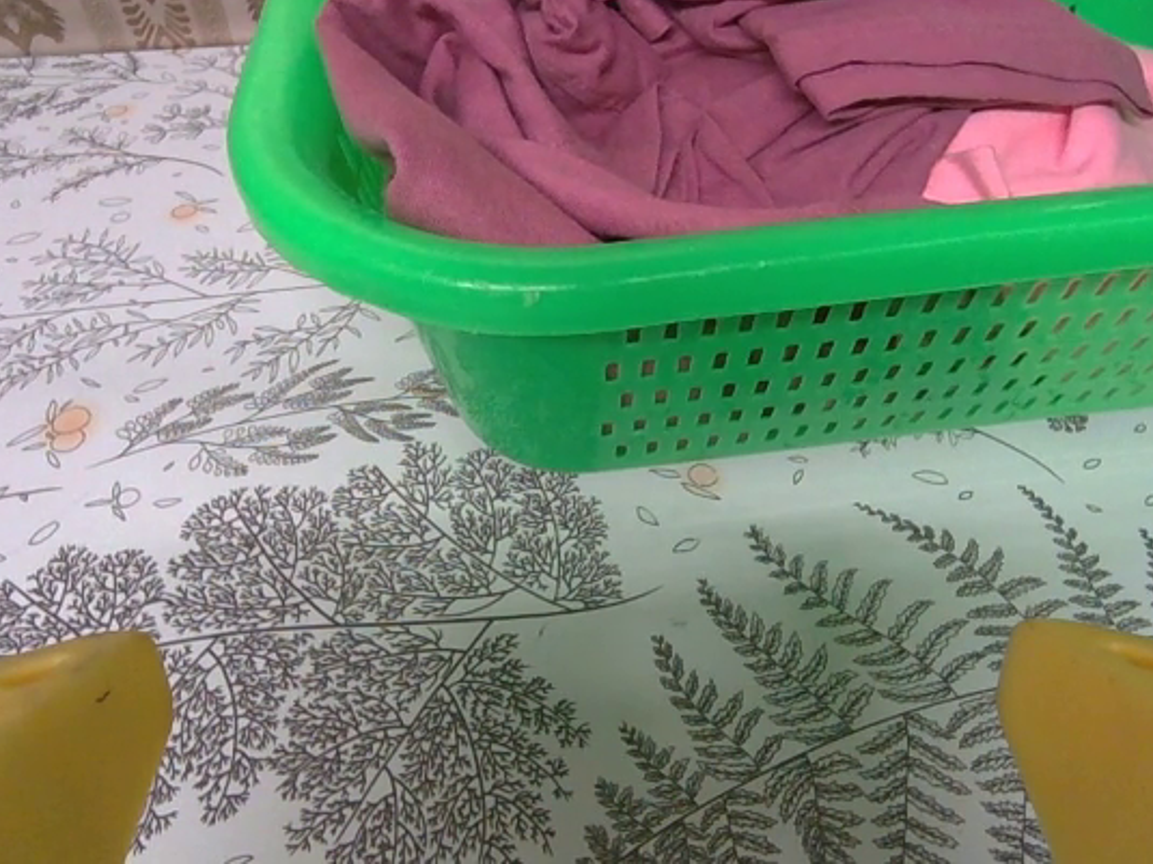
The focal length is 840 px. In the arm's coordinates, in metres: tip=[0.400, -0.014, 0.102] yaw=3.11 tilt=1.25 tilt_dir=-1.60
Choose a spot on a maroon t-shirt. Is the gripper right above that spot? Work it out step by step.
Maroon t-shirt: pixel (677, 22)
Where the gripper would land: below the picture
Offset right in the picture ≈ 0.035 m
Offset up in the picture ≈ 0.244 m
Picture right, in the arm's axes = (cos(yaw), sin(yaw)) = (cos(3.11), sin(3.11)) = (-1.000, 0.032)
Picture up, in the arm's axes = (-sin(yaw), cos(yaw)) = (-0.032, -1.000)
Move = offset right * picture right + offset up * picture up = 0.035 * (-1.000, 0.032) + 0.244 * (-0.032, -1.000) = (-0.043, -0.243) m
New position = tip + move = (0.400, -0.014) + (-0.043, -0.243) = (0.357, -0.257) m
Length of the move = sqrt((-0.043)^2 + (-0.243)^2) = 0.247 m
Lined up (within 0.02 m)? 0.247 >= 0.02, so no
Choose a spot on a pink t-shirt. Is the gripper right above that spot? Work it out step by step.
Pink t-shirt: pixel (1085, 145)
Where the gripper would land: below the picture
Offset right in the picture ≈ 0.143 m
Offset up in the picture ≈ 0.165 m
Picture right, in the arm's axes = (cos(yaw), sin(yaw)) = (cos(3.11), sin(3.11)) = (-1.000, 0.032)
Picture up, in the arm's axes = (-sin(yaw), cos(yaw)) = (-0.032, -1.000)
Move = offset right * picture right + offset up * picture up = 0.143 * (-1.000, 0.032) + 0.165 * (-0.032, -1.000) = (-0.148, -0.160) m
New position = tip + move = (0.400, -0.014) + (-0.148, -0.160) = (0.252, -0.174) m
Length of the move = sqrt((-0.148)^2 + (-0.160)^2) = 0.218 m
Lined up (within 0.02 m)? 0.218 >= 0.02, so no
